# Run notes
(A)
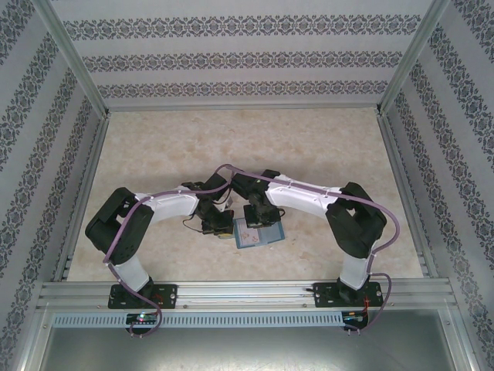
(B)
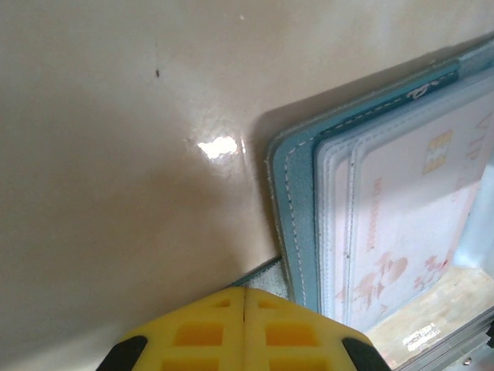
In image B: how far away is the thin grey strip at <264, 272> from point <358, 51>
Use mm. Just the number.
63
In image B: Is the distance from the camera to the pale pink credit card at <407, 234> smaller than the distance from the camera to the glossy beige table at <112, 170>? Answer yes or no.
no
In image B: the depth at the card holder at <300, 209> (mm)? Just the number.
82
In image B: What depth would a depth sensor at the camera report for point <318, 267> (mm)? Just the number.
96
